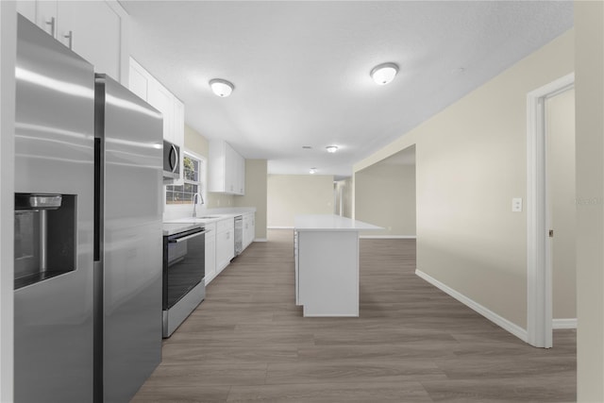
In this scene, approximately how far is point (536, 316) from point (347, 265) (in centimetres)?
160

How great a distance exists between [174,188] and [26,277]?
10.3 ft

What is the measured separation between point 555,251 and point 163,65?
4.04 m

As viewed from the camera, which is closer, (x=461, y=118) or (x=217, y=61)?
(x=217, y=61)

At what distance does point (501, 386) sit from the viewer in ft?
5.48

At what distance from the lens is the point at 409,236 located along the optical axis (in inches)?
344

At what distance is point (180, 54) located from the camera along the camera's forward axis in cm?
220

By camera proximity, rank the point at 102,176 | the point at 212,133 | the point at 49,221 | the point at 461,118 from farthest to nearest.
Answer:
the point at 212,133, the point at 461,118, the point at 102,176, the point at 49,221

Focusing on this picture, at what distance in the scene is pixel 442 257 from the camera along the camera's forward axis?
11.4 feet

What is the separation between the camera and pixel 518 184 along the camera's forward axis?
228 cm

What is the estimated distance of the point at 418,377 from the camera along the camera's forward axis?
1.74 metres

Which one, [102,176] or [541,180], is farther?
[541,180]

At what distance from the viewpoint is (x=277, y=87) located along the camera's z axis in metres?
2.82

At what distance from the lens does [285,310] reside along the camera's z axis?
278 cm

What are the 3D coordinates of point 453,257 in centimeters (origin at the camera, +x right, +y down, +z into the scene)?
(189, 70, 320)

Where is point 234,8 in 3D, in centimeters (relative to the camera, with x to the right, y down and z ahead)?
(-45, -128, 170)

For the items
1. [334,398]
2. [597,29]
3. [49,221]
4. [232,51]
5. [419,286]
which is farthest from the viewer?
[419,286]

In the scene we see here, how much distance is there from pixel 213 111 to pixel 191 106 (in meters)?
0.31

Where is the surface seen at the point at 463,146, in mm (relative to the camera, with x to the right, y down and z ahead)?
(1898, -642, 3008)

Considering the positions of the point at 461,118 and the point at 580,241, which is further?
the point at 461,118

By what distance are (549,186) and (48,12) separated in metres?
3.48

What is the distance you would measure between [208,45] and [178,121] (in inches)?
51.7

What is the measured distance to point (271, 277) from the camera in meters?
4.05
